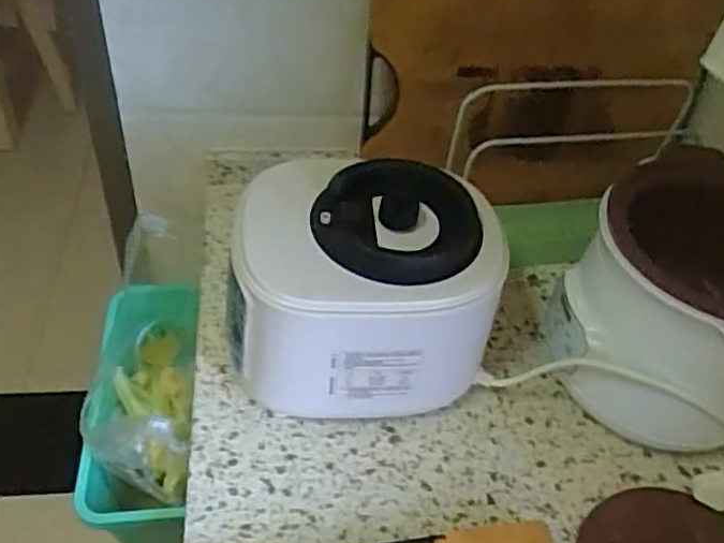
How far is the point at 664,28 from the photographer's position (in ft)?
2.478

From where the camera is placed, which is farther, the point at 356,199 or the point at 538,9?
the point at 538,9

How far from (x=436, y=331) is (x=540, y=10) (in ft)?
1.246

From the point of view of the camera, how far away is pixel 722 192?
60.2 cm

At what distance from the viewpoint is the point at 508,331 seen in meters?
0.747

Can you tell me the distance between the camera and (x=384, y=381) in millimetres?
598

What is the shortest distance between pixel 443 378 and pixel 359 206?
16.5 cm

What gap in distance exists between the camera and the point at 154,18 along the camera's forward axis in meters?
0.744

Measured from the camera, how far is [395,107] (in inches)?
31.23

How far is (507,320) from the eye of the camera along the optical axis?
0.758 metres

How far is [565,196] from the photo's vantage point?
0.844 metres

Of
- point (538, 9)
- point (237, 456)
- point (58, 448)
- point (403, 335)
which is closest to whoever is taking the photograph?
point (403, 335)

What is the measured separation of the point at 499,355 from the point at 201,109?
438 millimetres

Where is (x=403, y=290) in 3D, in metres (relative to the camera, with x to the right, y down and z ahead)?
(0.033, 0.015, 0.549)

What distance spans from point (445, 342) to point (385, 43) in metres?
0.343

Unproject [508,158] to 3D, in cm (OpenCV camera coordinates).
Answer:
(16.8, -12.9, 80.4)

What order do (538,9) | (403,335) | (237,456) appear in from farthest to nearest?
1. (538,9)
2. (237,456)
3. (403,335)

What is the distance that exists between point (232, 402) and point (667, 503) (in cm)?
39.9

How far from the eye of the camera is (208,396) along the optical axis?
0.663 meters

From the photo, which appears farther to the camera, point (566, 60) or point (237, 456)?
point (566, 60)

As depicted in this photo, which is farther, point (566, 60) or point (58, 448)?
point (58, 448)

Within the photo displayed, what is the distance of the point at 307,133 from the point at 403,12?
0.195 metres

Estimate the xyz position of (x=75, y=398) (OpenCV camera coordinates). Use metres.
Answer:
(-0.627, 0.279, 1.536)
